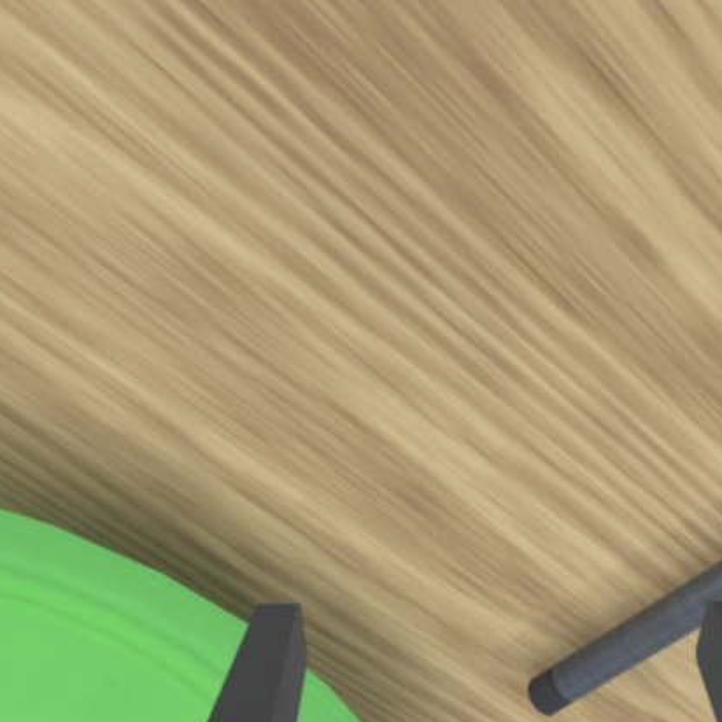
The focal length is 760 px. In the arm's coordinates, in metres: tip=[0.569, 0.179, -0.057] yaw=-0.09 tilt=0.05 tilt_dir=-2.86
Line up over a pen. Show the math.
Pen: at (686, 608)
Spot straight below the gripper: (499, 506)
Offset right in the image ≈ 0.040 m
Offset up in the image ≈ -0.020 m
Image right, in the arm's axes = (cos(yaw), sin(yaw)) = (cos(-0.09), sin(-0.09)) = (0.996, -0.090)
Image up, in the arm's axes = (-sin(yaw), cos(yaw)) = (0.090, 0.996)
Move = offset right × image right + offset up × image up = 0.040 × (0.996, -0.090) + (-0.020) × (0.090, 0.996) = (0.038, -0.024) m
Goal = tip + move = (0.569, 0.179) + (0.038, -0.024) = (0.607, 0.155) m
Distance to move = √(0.038² + (-0.024)²) = 0.045 m
Lined up to begin with (within 0.02 m)? 0.045 ≥ 0.02, so no
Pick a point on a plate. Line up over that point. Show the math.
Plate: at (41, 703)
Spot straight below the gripper: (499, 506)
Offset right in the image ≈ -0.115 m
Offset up in the image ≈ -0.067 m
Image right, in the arm's axes = (cos(yaw), sin(yaw)) = (cos(-0.09), sin(-0.09)) = (0.996, -0.090)
Image up, in the arm's axes = (-sin(yaw), cos(yaw)) = (0.090, 0.996)
Move = offset right × image right + offset up × image up = -0.115 × (0.996, -0.090) + (-0.067) × (0.090, 0.996) = (-0.121, -0.056) m
Goal = tip + move = (0.569, 0.179) + (-0.121, -0.056) = (0.448, 0.123) m
Distance to move = √((-0.121)² + (-0.056)²) = 0.133 m
Lined up to begin with (within 0.02 m)? 0.133 ≥ 0.02, so no
